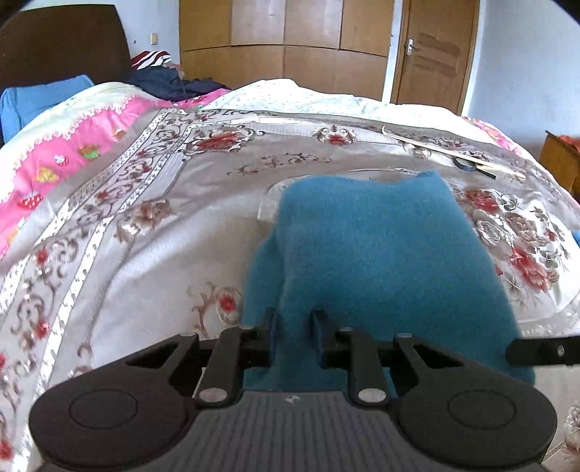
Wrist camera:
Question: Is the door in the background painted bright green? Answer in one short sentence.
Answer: No, the door is brown.

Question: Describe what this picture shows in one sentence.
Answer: A black gripper is at a piece of blue fabric on a bed with a grey, red-flowered bedspread, with wooden furniture and a brown door in the background.

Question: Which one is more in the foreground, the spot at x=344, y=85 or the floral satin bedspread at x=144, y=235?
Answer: floral satin bedspread at x=144, y=235

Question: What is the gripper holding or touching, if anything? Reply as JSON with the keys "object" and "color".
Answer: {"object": "cloth", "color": "blue"}

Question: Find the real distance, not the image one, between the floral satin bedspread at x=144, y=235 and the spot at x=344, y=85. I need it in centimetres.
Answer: 217.0

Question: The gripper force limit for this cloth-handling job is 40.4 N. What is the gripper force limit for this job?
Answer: 40.4 N

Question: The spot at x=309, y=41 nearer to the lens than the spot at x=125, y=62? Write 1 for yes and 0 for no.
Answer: 0

